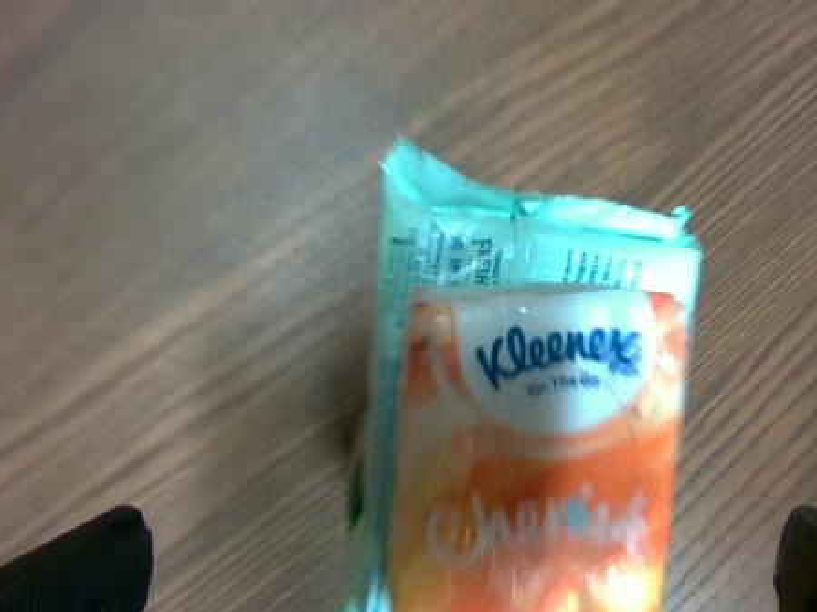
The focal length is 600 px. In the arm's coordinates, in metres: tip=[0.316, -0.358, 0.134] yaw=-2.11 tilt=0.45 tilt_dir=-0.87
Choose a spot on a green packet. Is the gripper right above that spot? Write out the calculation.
Green packet: pixel (474, 236)
Where the gripper would land: (439, 518)
Offset right in the picture ~ 0.010 m
Offset up in the picture ~ 0.053 m
Picture right, in the arm's axes = (cos(yaw), sin(yaw)) = (cos(-2.11), sin(-2.11)) = (-0.513, -0.858)
Picture up, in the arm's axes = (-sin(yaw), cos(yaw)) = (0.858, -0.513)
Move = offset right * picture right + offset up * picture up = 0.010 * (-0.513, -0.858) + 0.053 * (0.858, -0.513) = (0.040, -0.036) m
New position = tip + move = (0.316, -0.358) + (0.040, -0.036) = (0.356, -0.394) m
Distance to move = sqrt(0.040**2 + (-0.036)**2) = 0.054 m
Lined up (within 0.02 m)? 0.054 >= 0.02, so no
